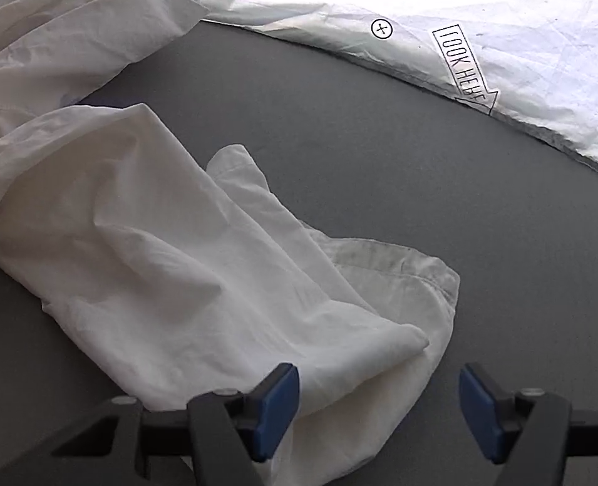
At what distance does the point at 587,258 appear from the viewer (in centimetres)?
45.2

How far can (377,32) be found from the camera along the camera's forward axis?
58.6cm

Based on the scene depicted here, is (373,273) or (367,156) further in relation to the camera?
(367,156)

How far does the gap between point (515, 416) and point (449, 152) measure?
47.7 centimetres

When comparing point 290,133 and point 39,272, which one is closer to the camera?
point 39,272

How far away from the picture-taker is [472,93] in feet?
1.897

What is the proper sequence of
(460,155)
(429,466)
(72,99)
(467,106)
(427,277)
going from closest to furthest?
(429,466), (427,277), (72,99), (460,155), (467,106)

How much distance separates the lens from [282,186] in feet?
1.478

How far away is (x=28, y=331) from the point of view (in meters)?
0.327

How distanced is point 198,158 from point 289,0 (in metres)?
0.292

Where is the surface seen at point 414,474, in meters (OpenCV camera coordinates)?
(0.079, 0.168, 0.302)

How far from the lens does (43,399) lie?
0.300 m

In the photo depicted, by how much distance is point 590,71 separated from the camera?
1.599ft

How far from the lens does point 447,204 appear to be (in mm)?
466

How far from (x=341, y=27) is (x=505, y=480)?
62.8 cm

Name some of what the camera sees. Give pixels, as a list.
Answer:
- trouser leg [153,247]

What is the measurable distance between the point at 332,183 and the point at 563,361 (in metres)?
0.283

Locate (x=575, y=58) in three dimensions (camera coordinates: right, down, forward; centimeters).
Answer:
(34.4, -24.4, 48.8)
